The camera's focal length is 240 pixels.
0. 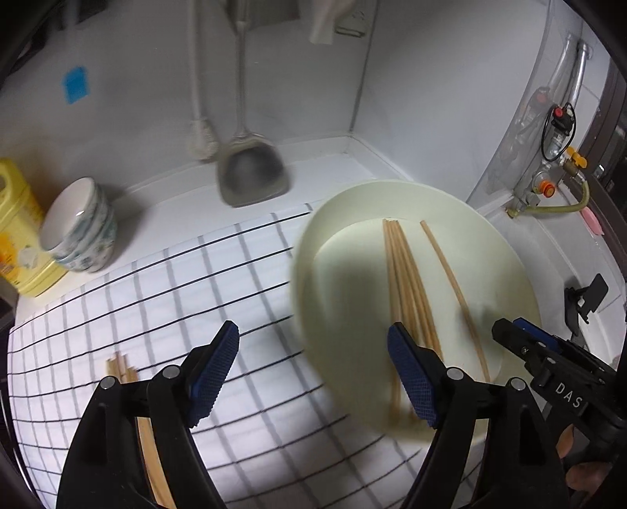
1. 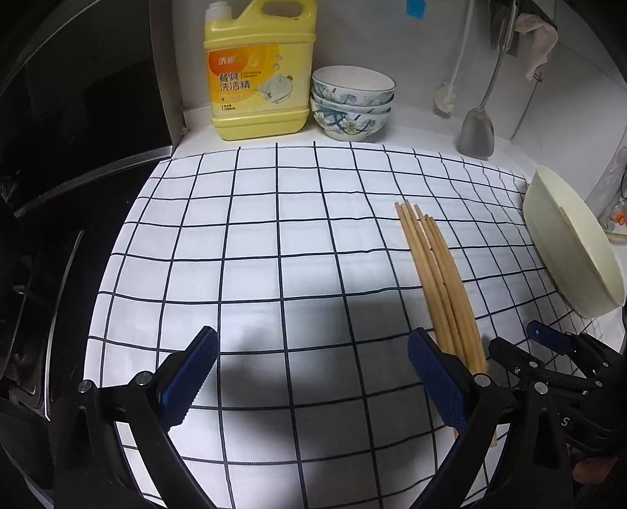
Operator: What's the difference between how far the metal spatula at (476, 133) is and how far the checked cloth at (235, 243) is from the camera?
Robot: 0.114m behind.
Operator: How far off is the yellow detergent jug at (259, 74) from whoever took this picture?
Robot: Maybe 0.222m.
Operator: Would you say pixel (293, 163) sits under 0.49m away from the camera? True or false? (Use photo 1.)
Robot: true
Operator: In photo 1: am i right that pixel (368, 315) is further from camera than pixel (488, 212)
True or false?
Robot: false
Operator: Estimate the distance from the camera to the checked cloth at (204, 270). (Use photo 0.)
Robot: Roughly 0.253m from the viewpoint.
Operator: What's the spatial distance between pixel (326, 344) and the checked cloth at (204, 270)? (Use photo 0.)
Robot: Best guess: 0.156m.
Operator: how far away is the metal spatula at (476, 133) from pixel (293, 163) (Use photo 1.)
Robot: Somewhere around 0.343m.
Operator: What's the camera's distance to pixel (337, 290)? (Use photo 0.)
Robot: Close to 0.239m.
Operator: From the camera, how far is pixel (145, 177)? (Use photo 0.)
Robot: I'd say 0.284m.
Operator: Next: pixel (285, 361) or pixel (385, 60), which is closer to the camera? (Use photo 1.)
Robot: The nearer one is pixel (285, 361).
